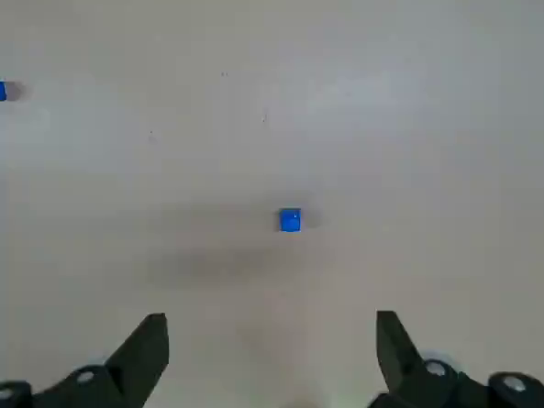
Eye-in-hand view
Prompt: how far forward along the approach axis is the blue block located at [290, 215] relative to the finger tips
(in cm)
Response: Approx. 42.6 centimetres.

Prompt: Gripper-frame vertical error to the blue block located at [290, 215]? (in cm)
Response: Down: 3.8 centimetres.

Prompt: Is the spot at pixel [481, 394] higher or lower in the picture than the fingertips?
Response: Lower.

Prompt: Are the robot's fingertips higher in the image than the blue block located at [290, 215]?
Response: No.

